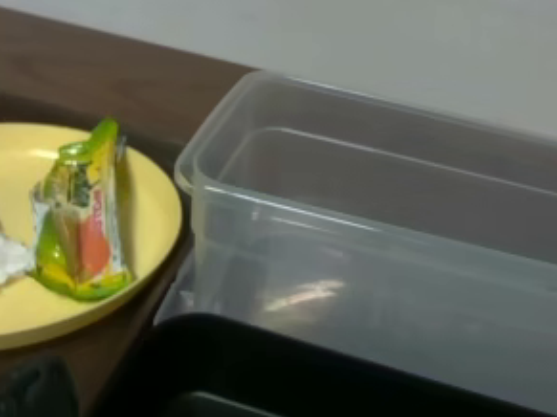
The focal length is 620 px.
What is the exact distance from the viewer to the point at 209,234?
0.27 metres

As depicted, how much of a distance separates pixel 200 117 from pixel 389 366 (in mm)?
307

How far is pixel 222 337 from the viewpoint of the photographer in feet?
0.91

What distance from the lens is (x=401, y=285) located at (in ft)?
0.84

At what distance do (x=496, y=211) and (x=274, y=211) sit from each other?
0.17 m

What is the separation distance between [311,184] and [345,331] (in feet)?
0.41

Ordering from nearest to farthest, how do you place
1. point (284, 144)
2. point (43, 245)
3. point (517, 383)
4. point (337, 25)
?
point (517, 383) < point (43, 245) < point (284, 144) < point (337, 25)

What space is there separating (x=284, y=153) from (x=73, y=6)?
366mm

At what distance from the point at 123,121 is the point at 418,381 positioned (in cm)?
32.4

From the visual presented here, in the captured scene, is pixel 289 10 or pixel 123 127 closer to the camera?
pixel 123 127

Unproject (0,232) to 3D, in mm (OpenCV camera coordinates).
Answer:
(-144, 12, 351)

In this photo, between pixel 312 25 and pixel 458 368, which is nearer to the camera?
pixel 458 368

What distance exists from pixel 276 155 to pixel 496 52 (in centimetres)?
29.2

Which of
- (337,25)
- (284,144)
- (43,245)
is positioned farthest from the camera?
(337,25)

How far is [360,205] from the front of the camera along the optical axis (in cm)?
38.1

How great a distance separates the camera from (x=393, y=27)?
56.1cm

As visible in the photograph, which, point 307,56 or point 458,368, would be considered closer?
point 458,368

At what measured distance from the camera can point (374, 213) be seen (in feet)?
1.25

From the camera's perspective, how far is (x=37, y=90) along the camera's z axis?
0.52 metres

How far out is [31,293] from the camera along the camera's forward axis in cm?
32.7

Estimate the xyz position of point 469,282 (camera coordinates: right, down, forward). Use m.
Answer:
(0.078, 0.030, 0.247)

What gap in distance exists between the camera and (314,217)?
247 mm

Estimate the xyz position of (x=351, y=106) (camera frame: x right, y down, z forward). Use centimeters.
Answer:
(4.2, -5.8, 35.0)
